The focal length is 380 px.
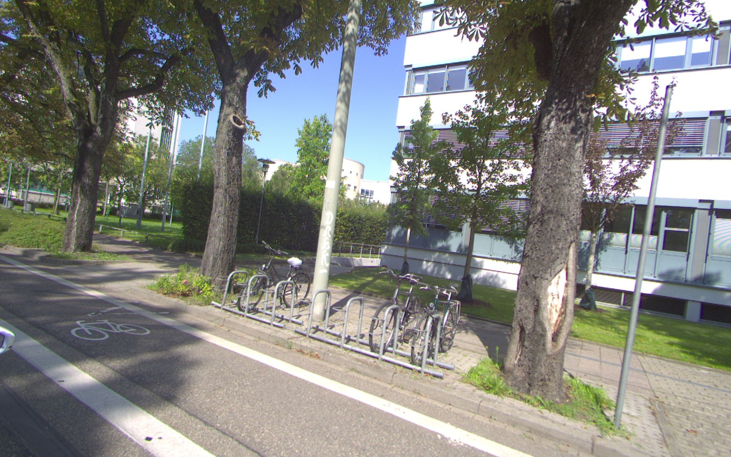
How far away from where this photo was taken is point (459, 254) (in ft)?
56.7

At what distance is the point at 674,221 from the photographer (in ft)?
56.7

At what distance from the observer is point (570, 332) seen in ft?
13.8

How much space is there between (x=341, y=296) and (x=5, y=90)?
730 inches

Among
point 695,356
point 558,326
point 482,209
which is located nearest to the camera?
point 558,326

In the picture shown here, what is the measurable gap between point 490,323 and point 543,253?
4.43 m

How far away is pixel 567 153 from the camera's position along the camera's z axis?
4165 millimetres

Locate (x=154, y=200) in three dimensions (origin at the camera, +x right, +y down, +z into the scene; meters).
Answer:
(-29.89, -5.20, 52.68)

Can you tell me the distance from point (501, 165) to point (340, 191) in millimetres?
5687

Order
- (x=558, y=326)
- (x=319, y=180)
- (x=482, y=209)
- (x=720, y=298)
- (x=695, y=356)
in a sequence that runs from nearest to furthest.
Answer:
(x=558, y=326)
(x=695, y=356)
(x=482, y=209)
(x=720, y=298)
(x=319, y=180)

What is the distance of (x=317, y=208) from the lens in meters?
22.0

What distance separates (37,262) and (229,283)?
617 centimetres

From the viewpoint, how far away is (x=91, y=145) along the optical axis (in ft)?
34.5

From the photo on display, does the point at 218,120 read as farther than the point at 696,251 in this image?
No

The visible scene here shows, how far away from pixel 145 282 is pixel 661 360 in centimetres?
1051

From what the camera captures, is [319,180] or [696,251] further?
[319,180]

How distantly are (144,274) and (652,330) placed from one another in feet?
42.3

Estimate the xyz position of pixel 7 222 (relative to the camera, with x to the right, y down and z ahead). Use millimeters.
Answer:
(-12012, -510, 12533)

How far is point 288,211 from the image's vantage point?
66.2 ft

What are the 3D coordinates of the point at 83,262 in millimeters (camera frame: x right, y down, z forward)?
(-7407, 588, 9812)

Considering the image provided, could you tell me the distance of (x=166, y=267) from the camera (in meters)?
10.6

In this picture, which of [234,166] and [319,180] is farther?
[319,180]

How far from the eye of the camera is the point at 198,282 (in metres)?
7.10
